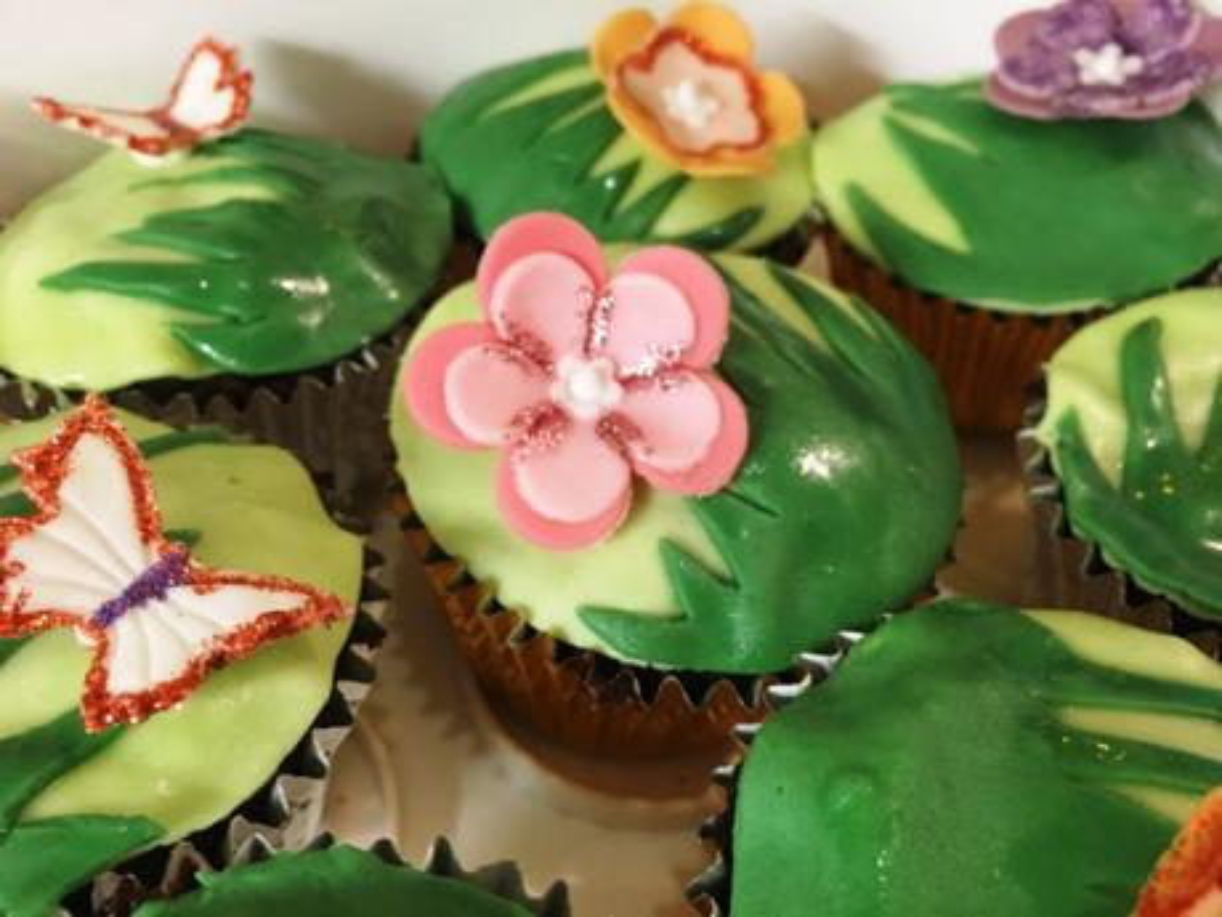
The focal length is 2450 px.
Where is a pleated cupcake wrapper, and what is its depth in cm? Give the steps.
Location: (580, 676)
Endpoints: (405, 532), (723, 740)
Span in the image = √((723 - 405)² + (740 - 532)²) = 380 px
Real span ≈ 4.9 cm
Distance from the camera = focal length × real span / span in the image = 2450 × 4.9 / 380 = 31.6 cm
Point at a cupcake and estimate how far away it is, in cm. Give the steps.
Location: (662, 479)
Endpoints: (397, 453), (955, 506)
Span in the image = √((955 - 397)² + (506 - 453)²) = 561 px
Real span ≈ 6.9 cm
Distance from the camera = focal length × real span / span in the image = 2450 × 6.9 / 561 = 30.1 cm
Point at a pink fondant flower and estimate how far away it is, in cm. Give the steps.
Location: (585, 378)
Endpoints: (442, 330), (745, 434)
Span in the image = √((745 - 442)² + (434 - 330)²) = 320 px
Real span ≈ 3.9 cm
Distance from the camera = focal length × real span / span in the image = 2450 × 3.9 / 320 = 29.9 cm
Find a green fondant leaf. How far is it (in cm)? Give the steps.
Location: (282, 253)
Endpoints: (49, 285), (447, 221)
Span in the image = √((447 - 49)² + (285 - 221)²) = 403 px
Real span ≈ 5.4 cm
Distance from the camera = focal length × real span / span in the image = 2450 × 5.4 / 403 = 32.8 cm
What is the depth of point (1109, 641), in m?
0.284
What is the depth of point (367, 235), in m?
0.334
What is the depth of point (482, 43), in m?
0.369
